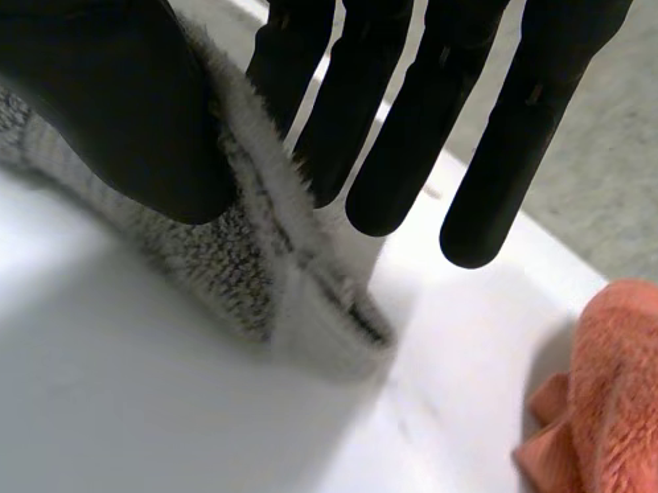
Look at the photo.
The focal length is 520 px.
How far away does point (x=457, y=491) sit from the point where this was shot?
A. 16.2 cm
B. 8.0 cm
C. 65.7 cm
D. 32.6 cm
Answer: A. 16.2 cm
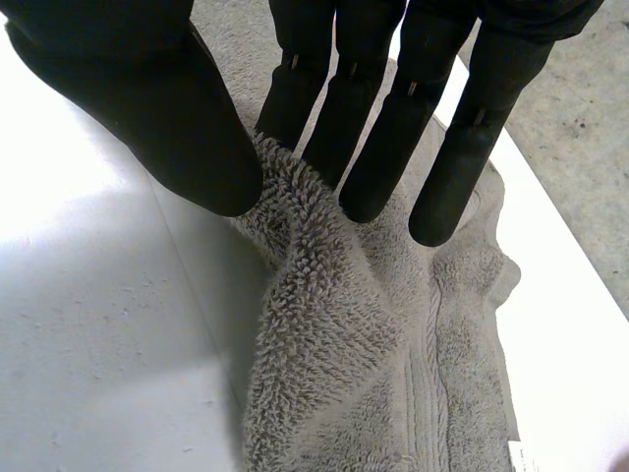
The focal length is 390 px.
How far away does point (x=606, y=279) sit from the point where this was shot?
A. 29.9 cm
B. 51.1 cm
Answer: B. 51.1 cm
